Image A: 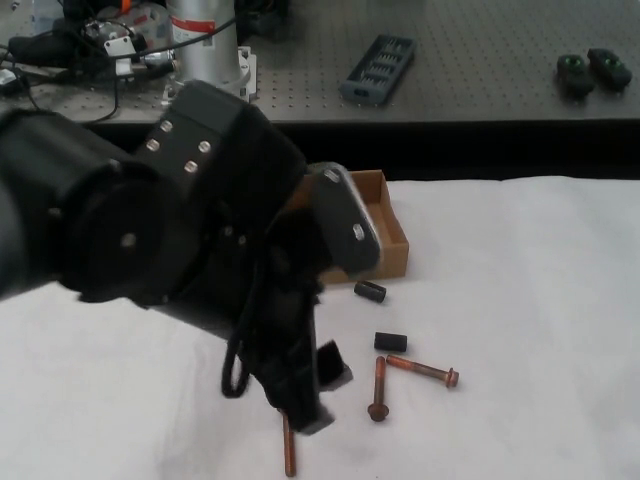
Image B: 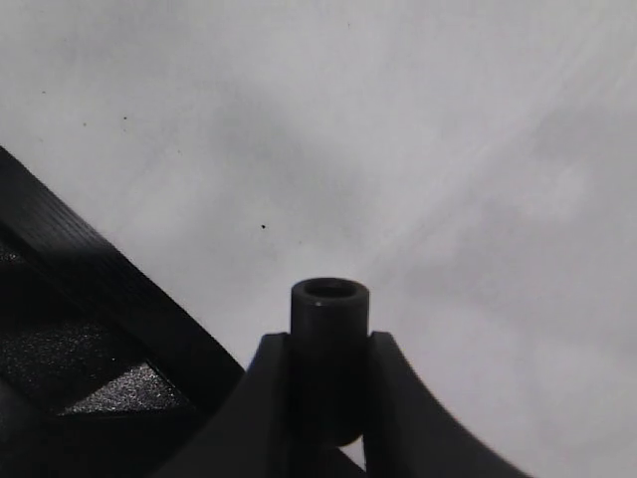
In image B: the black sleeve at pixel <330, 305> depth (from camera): 10.5 centimetres
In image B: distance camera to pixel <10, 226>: 28.7 centimetres
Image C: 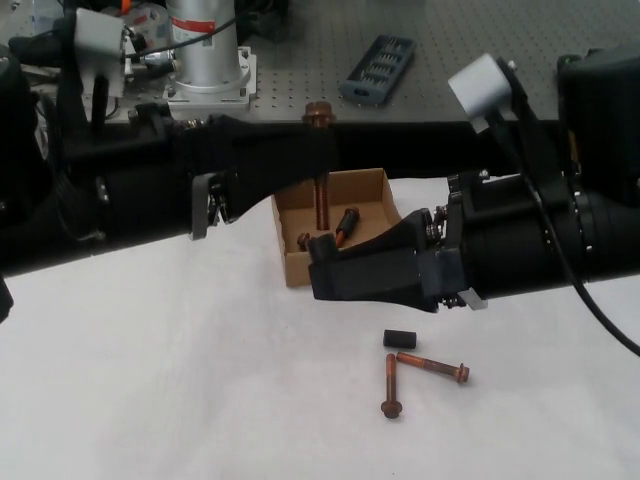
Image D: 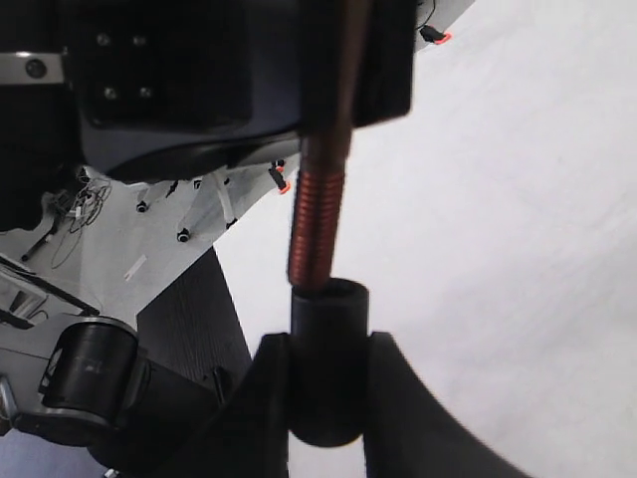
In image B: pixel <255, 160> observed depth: 28.2 centimetres
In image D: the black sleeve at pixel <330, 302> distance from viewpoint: 10.3 centimetres
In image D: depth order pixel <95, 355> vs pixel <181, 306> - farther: pixel <181, 306>
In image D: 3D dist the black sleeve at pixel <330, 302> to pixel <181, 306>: 59.9 centimetres
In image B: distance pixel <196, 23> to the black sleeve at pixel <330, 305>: 22.7 centimetres
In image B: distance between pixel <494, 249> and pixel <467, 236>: 1.7 centimetres
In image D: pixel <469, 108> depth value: 53.4 centimetres
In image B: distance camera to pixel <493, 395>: 28.8 centimetres
